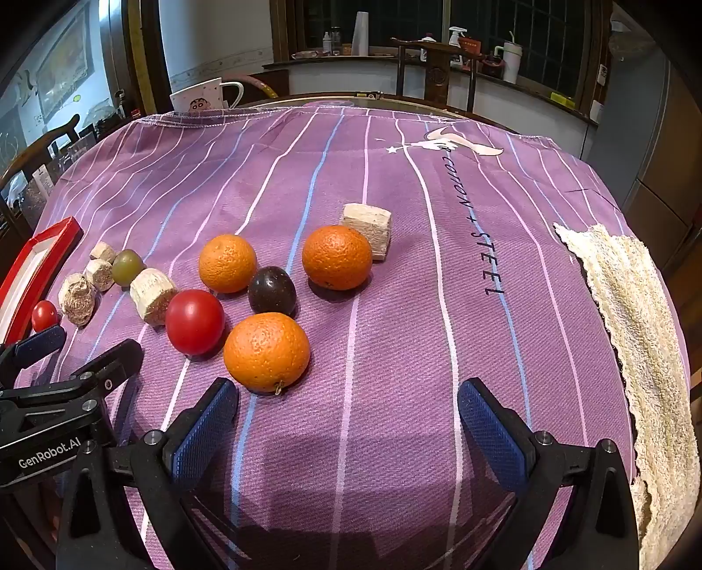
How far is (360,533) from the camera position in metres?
0.07

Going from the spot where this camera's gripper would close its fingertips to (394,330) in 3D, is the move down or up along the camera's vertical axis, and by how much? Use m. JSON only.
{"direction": "up", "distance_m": 0.023}

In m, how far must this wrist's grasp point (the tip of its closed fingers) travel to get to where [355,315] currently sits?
0.03

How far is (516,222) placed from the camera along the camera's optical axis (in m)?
0.18

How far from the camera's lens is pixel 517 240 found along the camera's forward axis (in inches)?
6.55

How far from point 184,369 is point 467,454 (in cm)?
13.8

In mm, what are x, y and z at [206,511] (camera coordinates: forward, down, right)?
(75, 87, -58)

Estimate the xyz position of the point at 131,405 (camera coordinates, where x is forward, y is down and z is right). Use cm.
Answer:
(10.0, 5.4, -11.3)

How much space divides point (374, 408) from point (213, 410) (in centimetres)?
6.4

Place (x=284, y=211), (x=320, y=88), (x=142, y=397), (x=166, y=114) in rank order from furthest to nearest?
1. (x=320, y=88)
2. (x=166, y=114)
3. (x=284, y=211)
4. (x=142, y=397)

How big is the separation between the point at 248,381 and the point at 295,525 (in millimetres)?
62

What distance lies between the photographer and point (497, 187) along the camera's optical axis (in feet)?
0.72

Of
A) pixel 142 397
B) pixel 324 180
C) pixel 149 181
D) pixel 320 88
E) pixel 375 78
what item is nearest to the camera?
pixel 142 397

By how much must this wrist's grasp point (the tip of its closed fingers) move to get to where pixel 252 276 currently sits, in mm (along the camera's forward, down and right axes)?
(11, -51, -53)

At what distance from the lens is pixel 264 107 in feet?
1.58

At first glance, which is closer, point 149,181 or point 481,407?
point 481,407

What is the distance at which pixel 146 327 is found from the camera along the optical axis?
0.13 metres

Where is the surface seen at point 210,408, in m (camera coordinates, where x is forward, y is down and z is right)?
(0.082, 0.038, -0.048)

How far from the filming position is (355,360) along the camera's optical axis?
0.12m

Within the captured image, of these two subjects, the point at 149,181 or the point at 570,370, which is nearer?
the point at 570,370

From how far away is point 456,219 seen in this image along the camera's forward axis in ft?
0.57

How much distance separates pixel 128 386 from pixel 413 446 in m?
0.15

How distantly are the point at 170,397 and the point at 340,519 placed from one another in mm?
95

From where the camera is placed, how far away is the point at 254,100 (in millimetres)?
1217

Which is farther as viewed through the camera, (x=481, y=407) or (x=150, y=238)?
(x=150, y=238)

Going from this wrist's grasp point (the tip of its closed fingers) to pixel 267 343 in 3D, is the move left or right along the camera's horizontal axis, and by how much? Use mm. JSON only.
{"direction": "left", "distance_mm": 31}

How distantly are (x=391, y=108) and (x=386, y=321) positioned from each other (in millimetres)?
500
